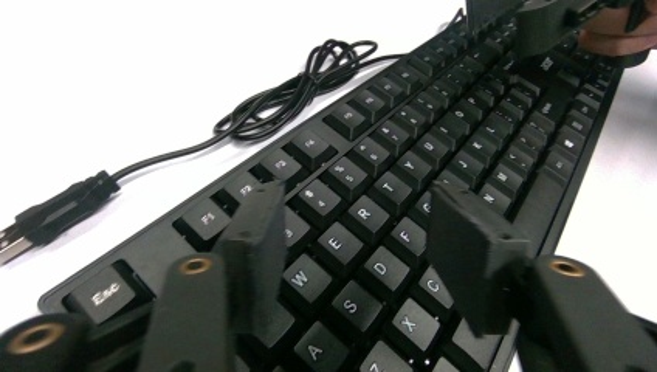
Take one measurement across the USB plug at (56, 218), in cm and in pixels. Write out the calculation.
Real span ~ 1.3 cm
Edge pixels: (47, 202), (63, 232)
Span in pixels = sqrt((63 - 47)**2 + (232 - 202)**2) = 34 px
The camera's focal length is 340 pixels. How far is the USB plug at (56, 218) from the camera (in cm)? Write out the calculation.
Distance from the camera = focal length * real span / span in pixels = 340 * 1.3 / 34 = 13.0 cm
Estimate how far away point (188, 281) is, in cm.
6.2
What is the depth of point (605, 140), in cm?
23.7
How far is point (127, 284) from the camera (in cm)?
10.4
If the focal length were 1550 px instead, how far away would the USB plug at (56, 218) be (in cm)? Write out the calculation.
Distance from the camera = focal length * real span / span in pixels = 1550 * 1.3 / 34 = 59.3 cm
